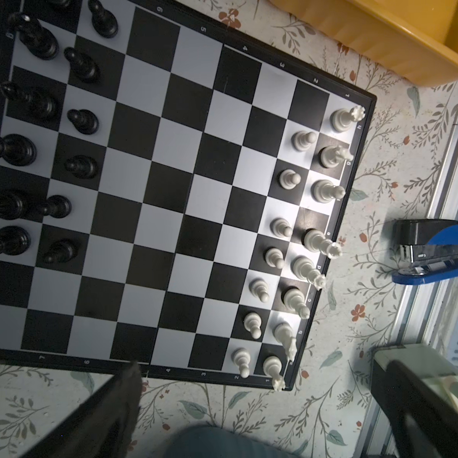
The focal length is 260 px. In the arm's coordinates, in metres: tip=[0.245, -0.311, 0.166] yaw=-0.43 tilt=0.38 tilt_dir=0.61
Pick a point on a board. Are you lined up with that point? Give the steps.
Board: pixel (202, 100)
Going straight down, the gripper lands at: (228, 268)
Offset right in the image ≈ -0.018 m
Offset up in the image ≈ 0.129 m
Image right, in the arm's axes = (cos(yaw), sin(yaw)) = (cos(-0.43), sin(-0.43)) = (0.909, -0.417)
Image up, in the arm's axes = (-sin(yaw), cos(yaw)) = (0.417, 0.909)
Move = offset right × image right + offset up × image up = -0.018 × (0.909, -0.417) + 0.129 × (0.417, 0.909) = (0.037, 0.125) m
New position = tip + move = (0.245, -0.311) + (0.037, 0.125) = (0.282, -0.186) m
Distance to move = √(0.037² + 0.125²) = 0.130 m
Lined up (within 0.02 m)? 0.130 ≥ 0.02, so no
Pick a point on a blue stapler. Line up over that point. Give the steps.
Blue stapler: pixel (446, 249)
Going straight down, the gripper lands at: (228, 268)
Offset right in the image ≈ 0.229 m
Offset up in the image ≈ 0.006 m
Image right, in the arm's axes = (cos(yaw), sin(yaw)) = (cos(-0.43), sin(-0.43)) = (0.909, -0.417)
Image up, in the arm's axes = (-sin(yaw), cos(yaw)) = (0.417, 0.909)
Move = offset right × image right + offset up × image up = 0.229 × (0.909, -0.417) + 0.006 × (0.417, 0.909) = (0.211, -0.090) m
New position = tip + move = (0.245, -0.311) + (0.211, -0.090) = (0.456, -0.401) m
Distance to move = √(0.211² + (-0.090)²) = 0.229 m
Already lined up (within 0.02 m)? 0.229 ≥ 0.02, so no
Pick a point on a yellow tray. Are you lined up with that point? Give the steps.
Yellow tray: pixel (408, 34)
Going straight down, the gripper lands at: (228, 268)
Offset right in the image ≈ 0.126 m
Offset up in the image ≈ 0.166 m
Image right, in the arm's axes = (cos(yaw), sin(yaw)) = (cos(-0.43), sin(-0.43)) = (0.909, -0.417)
Image up, in the arm's axes = (-sin(yaw), cos(yaw)) = (0.417, 0.909)
Move = offset right × image right + offset up × image up = 0.126 × (0.909, -0.417) + 0.166 × (0.417, 0.909) = (0.184, 0.098) m
New position = tip + move = (0.245, -0.311) + (0.184, 0.098) = (0.429, -0.213) m
Distance to move = √(0.184² + 0.098²) = 0.208 m
Lined up (within 0.02 m)? 0.208 ≥ 0.02, so no
